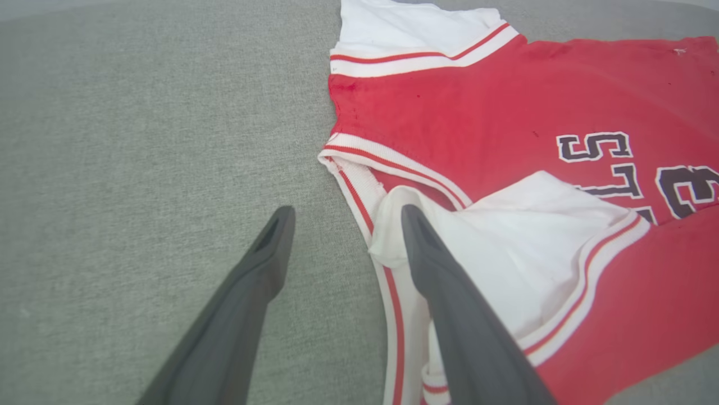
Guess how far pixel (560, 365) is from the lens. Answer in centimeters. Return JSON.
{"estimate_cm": 13.0}

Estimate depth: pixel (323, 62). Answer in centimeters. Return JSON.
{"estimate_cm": 20.9}

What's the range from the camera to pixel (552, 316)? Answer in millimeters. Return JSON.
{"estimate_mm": 129}

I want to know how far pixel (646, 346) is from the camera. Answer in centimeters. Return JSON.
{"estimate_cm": 14.7}

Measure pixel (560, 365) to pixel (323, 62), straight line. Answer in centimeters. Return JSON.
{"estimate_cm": 23.6}

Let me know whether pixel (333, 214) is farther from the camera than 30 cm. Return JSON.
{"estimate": false}

